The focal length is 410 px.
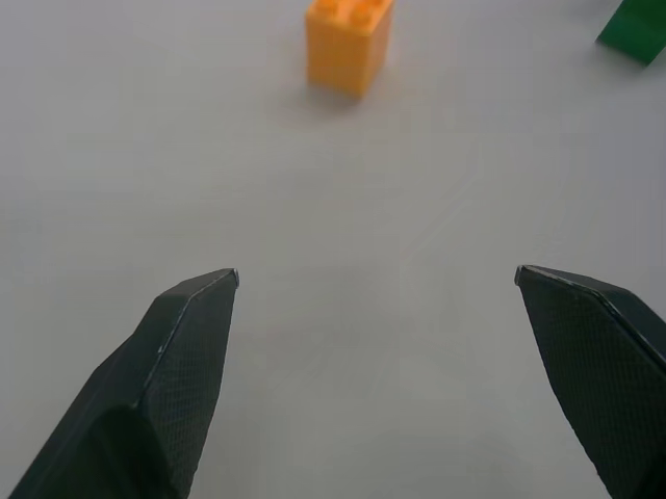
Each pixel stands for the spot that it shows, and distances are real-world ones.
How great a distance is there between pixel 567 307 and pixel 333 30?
0.145m

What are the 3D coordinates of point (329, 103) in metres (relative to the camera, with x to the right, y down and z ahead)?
(-0.002, -0.069, 0.191)

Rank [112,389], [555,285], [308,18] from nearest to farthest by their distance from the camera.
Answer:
[112,389], [555,285], [308,18]

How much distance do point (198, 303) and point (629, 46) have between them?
0.811 feet

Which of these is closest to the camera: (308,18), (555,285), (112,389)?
(112,389)

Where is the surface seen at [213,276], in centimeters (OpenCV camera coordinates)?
(-2.7, 0.6, 9.3)

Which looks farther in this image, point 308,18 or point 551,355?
point 308,18

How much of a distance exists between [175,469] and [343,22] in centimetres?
16.9

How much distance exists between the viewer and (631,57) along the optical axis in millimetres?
209

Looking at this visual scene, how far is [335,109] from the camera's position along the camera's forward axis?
0.622ft

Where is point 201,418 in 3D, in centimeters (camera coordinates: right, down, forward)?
(-2.4, 3.1, 7.4)

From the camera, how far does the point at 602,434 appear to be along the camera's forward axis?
0.229ft

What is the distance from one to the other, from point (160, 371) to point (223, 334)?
0.093ft

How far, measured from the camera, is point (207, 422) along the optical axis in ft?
0.255

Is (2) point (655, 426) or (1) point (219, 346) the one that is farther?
(1) point (219, 346)

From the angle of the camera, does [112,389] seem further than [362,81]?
No

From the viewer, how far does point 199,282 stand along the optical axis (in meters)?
0.085

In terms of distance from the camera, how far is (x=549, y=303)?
8.7cm

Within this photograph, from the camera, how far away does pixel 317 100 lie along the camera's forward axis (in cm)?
19.2

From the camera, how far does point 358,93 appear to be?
0.191 meters

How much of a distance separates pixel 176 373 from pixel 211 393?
0.059 ft

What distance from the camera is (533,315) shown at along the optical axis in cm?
9.4
